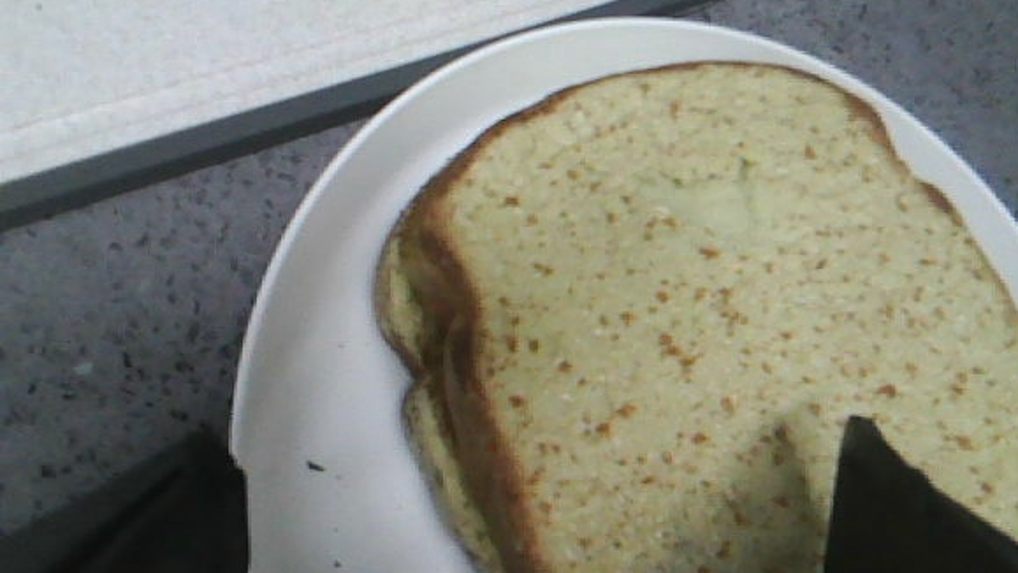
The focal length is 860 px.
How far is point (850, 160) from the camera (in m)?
0.17
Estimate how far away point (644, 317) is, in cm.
14.5
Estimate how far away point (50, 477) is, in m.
0.15
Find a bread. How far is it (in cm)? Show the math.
Position in the image: (677, 269)
Opposite edges: (473, 555), (1003, 290)
Span in pixels = √((1003 - 473)² + (555 - 290)²) = 593 px
Physical span ≈ 11.3 cm
Depth = focal length · physical span / span in pixels = 860 · 11.3 / 593 = 16.4 cm
